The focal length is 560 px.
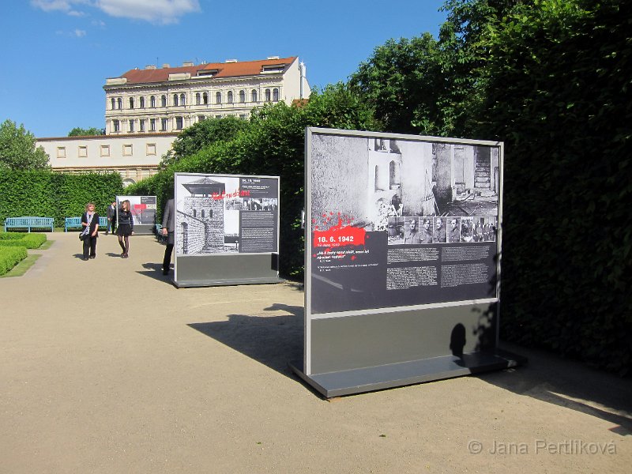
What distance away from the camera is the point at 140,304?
9406 millimetres

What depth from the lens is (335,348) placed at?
16.9 feet

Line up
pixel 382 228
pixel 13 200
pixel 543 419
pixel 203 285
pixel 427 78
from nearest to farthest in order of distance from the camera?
1. pixel 543 419
2. pixel 382 228
3. pixel 203 285
4. pixel 427 78
5. pixel 13 200

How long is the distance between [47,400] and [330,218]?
2.87 m

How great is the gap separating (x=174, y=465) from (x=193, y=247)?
8553 mm

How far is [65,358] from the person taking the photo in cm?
602

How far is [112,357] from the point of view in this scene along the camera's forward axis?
605cm

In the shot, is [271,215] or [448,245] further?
[271,215]

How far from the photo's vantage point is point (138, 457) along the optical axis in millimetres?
3646

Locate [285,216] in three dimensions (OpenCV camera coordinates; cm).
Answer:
(-70, -46, 1281)

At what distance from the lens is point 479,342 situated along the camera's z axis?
235 inches

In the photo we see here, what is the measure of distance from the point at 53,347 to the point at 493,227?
514 cm

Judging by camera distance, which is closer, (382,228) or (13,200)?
(382,228)

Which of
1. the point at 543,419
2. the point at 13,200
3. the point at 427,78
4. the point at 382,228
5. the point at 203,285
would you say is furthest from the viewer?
the point at 13,200

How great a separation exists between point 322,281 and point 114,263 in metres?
12.9

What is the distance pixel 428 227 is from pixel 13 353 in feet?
15.6

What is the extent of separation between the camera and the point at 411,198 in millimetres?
5375

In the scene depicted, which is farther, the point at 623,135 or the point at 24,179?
the point at 24,179

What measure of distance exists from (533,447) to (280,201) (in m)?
9.54

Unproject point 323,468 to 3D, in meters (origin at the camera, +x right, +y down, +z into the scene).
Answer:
(0.05, 1.46, 3.53)

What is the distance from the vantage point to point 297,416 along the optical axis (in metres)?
4.39

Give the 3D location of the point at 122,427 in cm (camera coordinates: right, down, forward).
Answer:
(-144, 141, 413)

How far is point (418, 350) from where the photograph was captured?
5.59 metres
